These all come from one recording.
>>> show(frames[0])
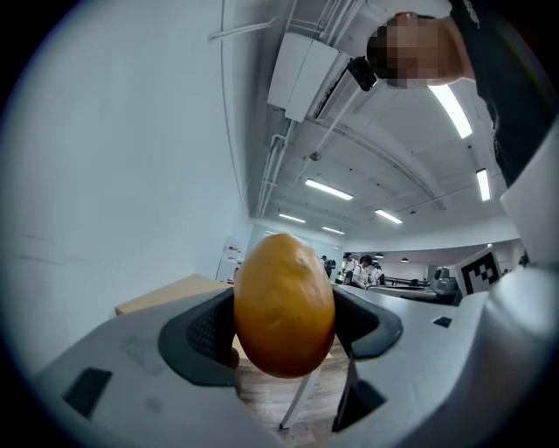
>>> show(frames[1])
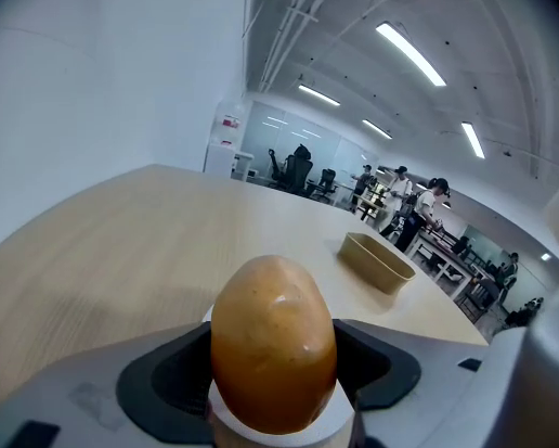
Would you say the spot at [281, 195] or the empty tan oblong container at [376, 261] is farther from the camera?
The spot at [281, 195]
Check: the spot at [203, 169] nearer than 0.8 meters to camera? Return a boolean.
False
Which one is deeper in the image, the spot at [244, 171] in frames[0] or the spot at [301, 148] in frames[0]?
The spot at [301, 148] in frames[0]
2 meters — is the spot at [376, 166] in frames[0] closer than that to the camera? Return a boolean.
False
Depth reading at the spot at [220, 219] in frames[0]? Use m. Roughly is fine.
1.7 meters
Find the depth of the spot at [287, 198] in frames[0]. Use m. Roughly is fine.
5.3 meters
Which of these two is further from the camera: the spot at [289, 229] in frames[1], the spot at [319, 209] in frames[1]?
The spot at [319, 209] in frames[1]
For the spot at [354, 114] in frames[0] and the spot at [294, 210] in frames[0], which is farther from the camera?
The spot at [294, 210] in frames[0]
